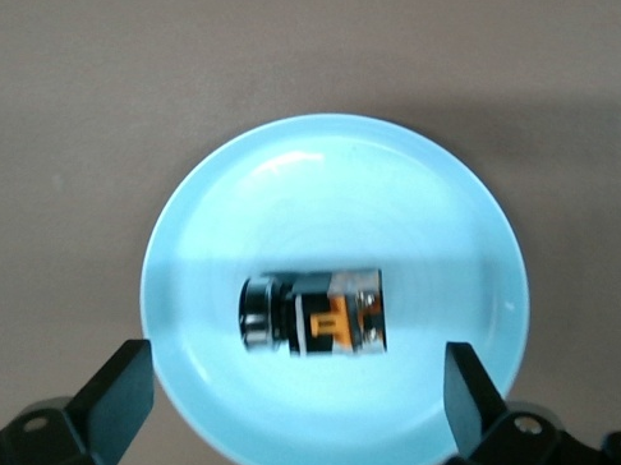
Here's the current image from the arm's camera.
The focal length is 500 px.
1. How far is it, along the gripper's heading, from the fingertips to the orange switch at [317, 320]? I need it in inches. Round it.
2 inches
2. Along the hand's own axes, what displacement gets it to the light blue plate at [339, 176]? I need it in inches. Round it.
1 inch right, 2 inches up, 3 inches forward
